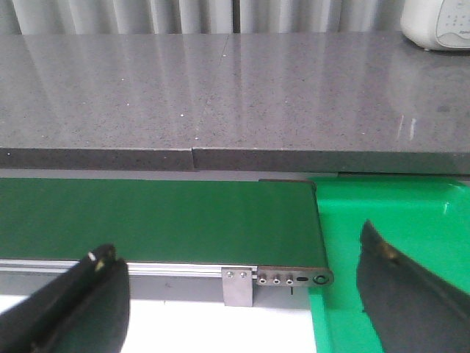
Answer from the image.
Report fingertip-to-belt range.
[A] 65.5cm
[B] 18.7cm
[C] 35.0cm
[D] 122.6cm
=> [C]
